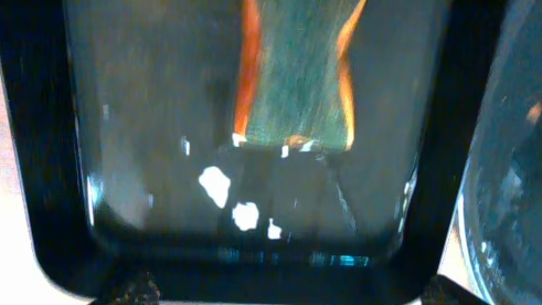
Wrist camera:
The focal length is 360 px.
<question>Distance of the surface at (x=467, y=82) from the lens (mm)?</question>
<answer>Estimated at 151 mm.</answer>
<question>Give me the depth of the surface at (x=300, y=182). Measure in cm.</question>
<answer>Approximately 19.1 cm.</answer>
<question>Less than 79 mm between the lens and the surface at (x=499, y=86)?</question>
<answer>no</answer>
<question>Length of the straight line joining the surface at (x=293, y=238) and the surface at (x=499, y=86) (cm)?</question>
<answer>I'd say 13.3 cm.</answer>
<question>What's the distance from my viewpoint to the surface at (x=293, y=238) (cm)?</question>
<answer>Roughly 20.2 cm.</answer>
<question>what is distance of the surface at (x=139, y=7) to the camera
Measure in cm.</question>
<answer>It's about 16.5 cm away.</answer>
